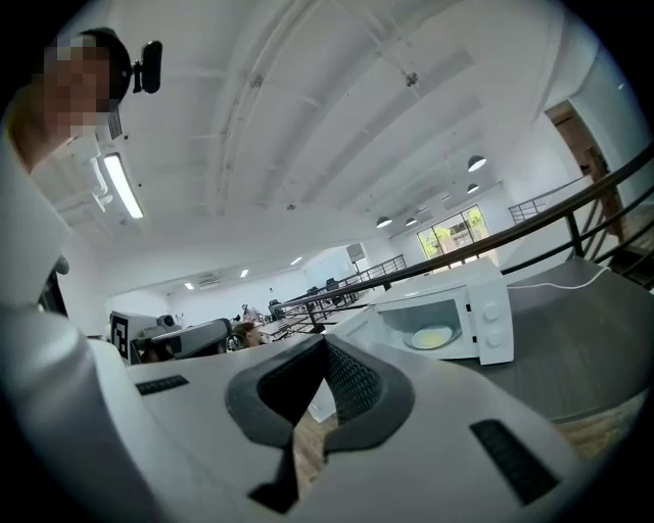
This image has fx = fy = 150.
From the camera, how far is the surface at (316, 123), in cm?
203.9 cm
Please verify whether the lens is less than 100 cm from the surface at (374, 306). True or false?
true
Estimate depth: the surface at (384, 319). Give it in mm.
568 mm
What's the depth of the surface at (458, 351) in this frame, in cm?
33.5 cm
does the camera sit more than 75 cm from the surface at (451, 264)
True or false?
true
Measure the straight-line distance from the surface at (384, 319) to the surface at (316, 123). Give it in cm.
291.0 cm
